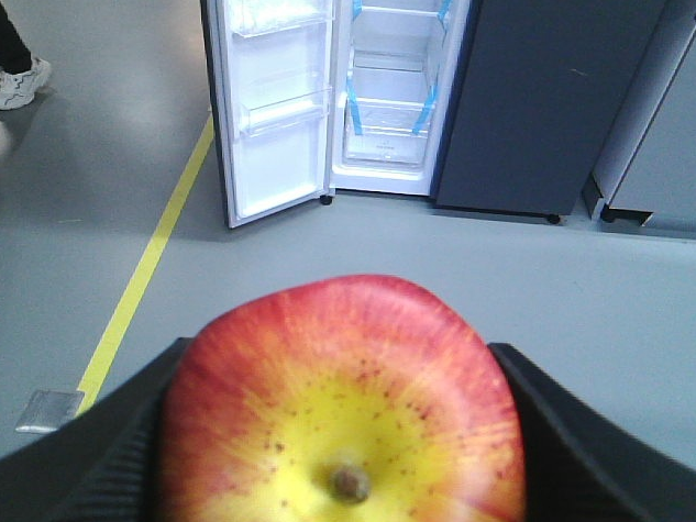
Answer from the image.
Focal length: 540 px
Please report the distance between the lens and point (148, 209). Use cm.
About 183.6 cm
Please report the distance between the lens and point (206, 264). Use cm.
About 166.2 cm
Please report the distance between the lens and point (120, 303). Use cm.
About 153.0 cm
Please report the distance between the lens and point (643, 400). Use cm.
About 141.3 cm
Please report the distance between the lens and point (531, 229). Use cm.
About 188.4 cm
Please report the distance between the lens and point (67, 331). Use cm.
About 145.4 cm
